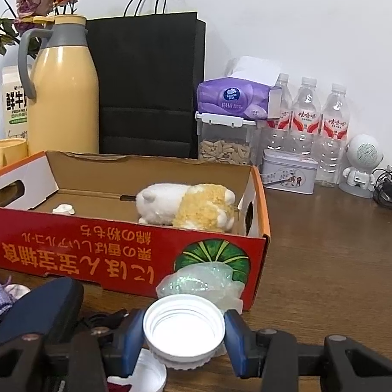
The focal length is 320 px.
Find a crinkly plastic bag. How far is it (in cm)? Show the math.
Pixel: (200, 283)
Edges: (168, 275), (242, 291)
Size in the image = sqrt((242 - 168)**2 + (291 - 275)**2) = 76 px
Physical size ~ 5.0 cm
Depth = focal length * physical size / size in the image = 320 * 5.0 / 76 = 21.1 cm
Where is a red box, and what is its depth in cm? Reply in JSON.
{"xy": [97, 249], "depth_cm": 25.3}
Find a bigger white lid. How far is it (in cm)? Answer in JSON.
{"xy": [184, 331], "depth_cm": 12.1}
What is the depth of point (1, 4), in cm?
61.5
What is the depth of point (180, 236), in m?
0.23
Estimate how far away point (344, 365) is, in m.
0.07
